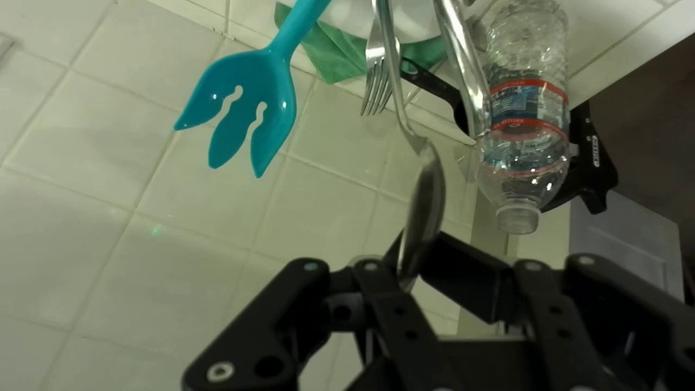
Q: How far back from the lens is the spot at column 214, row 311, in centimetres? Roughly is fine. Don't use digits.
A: thirty-seven centimetres
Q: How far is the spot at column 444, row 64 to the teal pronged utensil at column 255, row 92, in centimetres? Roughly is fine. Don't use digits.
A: twenty-two centimetres
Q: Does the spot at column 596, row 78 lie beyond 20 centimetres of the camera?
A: yes
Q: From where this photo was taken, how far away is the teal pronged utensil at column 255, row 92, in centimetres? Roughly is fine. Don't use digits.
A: twenty-six centimetres
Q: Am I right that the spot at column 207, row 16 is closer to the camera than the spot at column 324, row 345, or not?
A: no
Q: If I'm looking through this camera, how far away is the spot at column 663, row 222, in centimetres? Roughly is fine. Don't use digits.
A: two hundred fourteen centimetres
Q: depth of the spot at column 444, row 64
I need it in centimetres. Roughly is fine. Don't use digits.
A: forty centimetres
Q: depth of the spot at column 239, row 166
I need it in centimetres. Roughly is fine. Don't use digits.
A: forty-two centimetres
